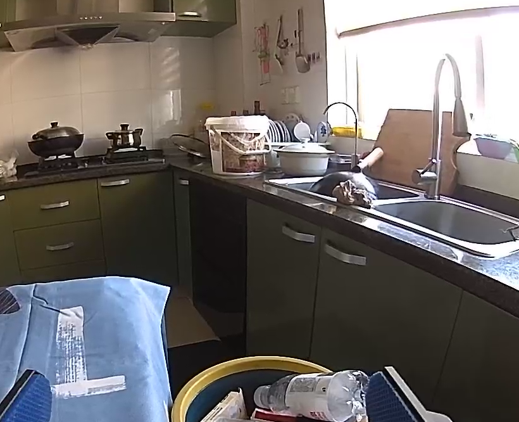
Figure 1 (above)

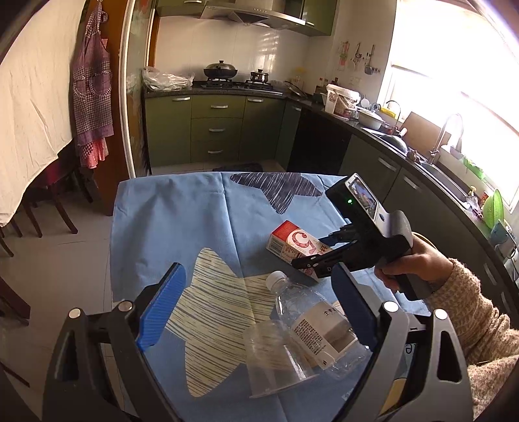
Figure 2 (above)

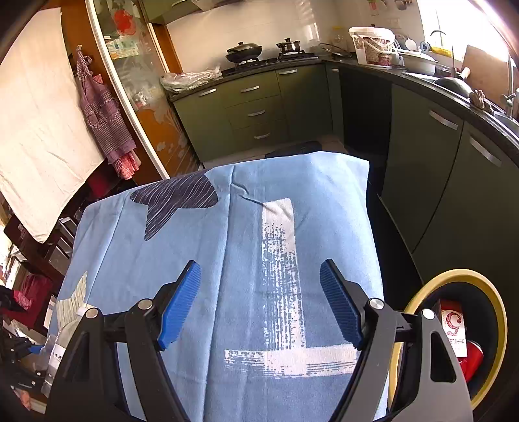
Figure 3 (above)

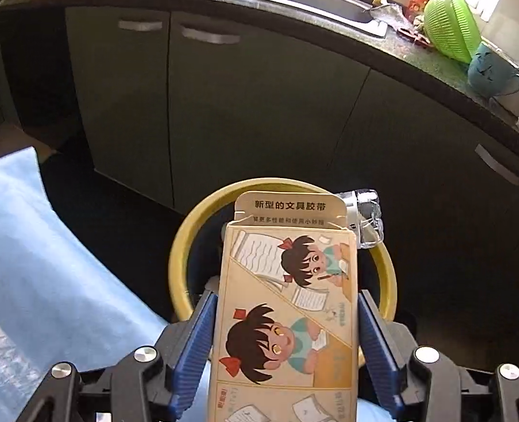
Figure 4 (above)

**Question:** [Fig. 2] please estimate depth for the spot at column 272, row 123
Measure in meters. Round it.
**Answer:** That's 1.8 metres.

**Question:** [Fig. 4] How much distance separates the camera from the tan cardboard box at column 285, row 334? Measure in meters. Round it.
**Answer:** Approximately 0.1 metres.

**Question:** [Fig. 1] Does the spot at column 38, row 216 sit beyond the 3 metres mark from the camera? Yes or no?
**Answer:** No

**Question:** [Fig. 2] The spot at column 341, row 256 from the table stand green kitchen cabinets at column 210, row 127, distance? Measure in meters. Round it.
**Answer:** I'd say 1.7 metres.

